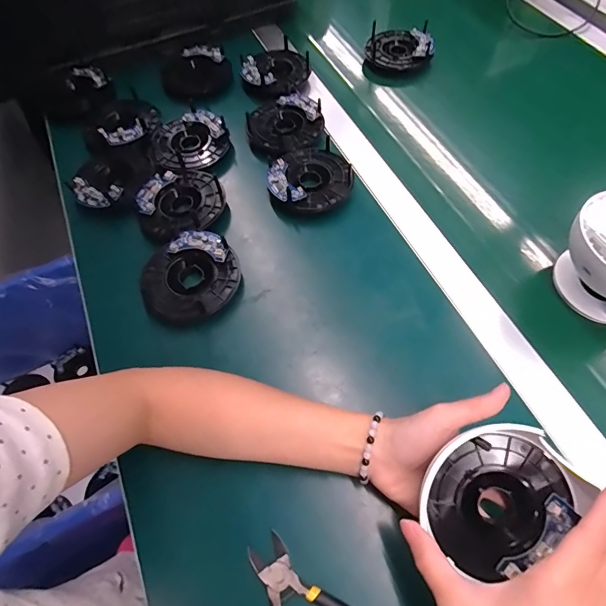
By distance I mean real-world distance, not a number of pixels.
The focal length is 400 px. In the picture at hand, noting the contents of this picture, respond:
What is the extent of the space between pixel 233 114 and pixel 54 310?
0.479m

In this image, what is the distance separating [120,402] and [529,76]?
917 mm

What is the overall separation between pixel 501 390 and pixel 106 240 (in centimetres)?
43.3

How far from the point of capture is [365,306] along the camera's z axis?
41.3cm

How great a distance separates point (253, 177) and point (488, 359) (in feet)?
1.147

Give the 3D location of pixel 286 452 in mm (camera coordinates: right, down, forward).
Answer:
(-13, 118, 321)

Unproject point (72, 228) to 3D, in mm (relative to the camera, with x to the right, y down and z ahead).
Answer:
(-277, -89, 486)

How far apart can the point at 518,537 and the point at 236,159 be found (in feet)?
1.605

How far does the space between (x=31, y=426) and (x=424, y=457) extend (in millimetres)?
248

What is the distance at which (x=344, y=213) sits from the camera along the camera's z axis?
0.464 meters

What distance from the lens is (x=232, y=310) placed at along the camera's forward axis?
41.7 cm

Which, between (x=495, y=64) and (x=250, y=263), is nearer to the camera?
(x=250, y=263)

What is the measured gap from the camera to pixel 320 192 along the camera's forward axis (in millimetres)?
476

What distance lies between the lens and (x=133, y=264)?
44.2cm

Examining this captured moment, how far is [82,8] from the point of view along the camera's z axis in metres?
0.591

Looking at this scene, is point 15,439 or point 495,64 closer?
point 15,439

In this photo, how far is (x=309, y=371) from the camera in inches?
15.41

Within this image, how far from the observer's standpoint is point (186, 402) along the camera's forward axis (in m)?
0.318

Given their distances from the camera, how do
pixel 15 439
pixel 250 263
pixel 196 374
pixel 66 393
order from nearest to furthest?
pixel 15 439 → pixel 66 393 → pixel 196 374 → pixel 250 263

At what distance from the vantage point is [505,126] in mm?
858

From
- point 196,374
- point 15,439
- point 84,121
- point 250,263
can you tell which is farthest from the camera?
point 84,121

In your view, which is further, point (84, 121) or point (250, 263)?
point (84, 121)

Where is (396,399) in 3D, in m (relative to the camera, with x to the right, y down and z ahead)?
(0.087, 0.091, 0.380)
